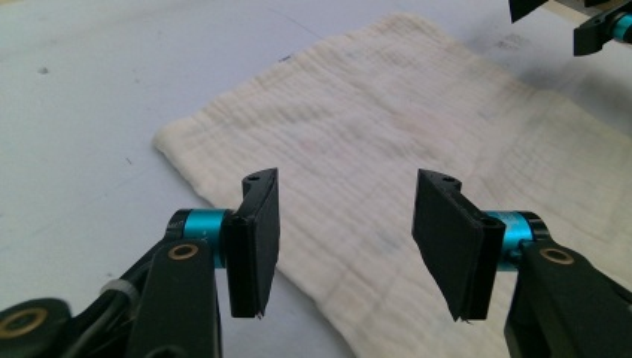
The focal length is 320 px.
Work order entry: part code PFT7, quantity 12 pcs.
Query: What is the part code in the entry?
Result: The part code is PFT7.
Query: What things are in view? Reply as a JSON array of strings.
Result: ["cream cloth", "black gripper with two jaws", "pale tabletop", "part of another black and teal device"]
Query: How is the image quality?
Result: Slightly soft and grainy
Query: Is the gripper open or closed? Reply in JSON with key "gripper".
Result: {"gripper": "open"}
Query: I need the actual distance from the spot at pixel (608, 117) to the cloth at (388, 127), not the on-screen one. Give it in millimeters. A rough figure will do.
Result: approximately 239 millimetres
